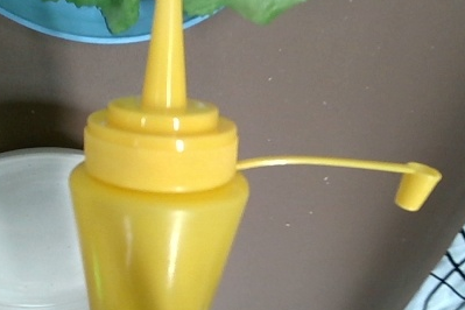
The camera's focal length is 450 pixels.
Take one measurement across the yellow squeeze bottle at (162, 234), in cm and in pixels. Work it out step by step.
Physical span ≈ 3.8 cm
Edge pixels: (75, 210), (228, 253)
Apparent span = sqrt((228 - 75)^2 + (253 - 210)^2) = 159 px
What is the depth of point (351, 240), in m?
0.497
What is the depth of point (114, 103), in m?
0.104
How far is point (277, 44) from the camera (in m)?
0.301
